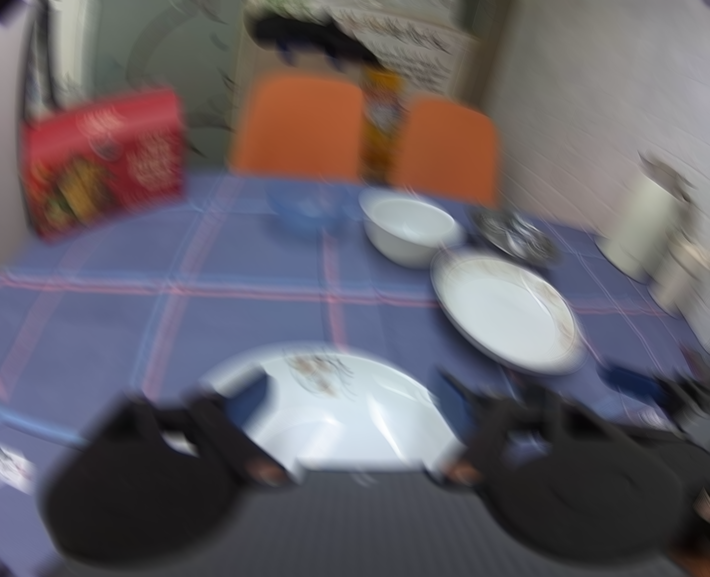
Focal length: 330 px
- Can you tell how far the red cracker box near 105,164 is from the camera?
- 29.2 cm
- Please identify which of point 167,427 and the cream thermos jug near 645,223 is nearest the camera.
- point 167,427
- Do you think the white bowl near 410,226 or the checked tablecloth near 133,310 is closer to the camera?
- the checked tablecloth
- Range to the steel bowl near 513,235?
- 45.9 cm
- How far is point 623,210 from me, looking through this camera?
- 52.9 cm
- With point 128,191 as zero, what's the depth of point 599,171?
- 38.0 cm
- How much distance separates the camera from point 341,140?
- 84.7 cm
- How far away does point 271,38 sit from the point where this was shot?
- 85.2 cm
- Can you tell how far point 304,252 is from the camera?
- 36.0 cm
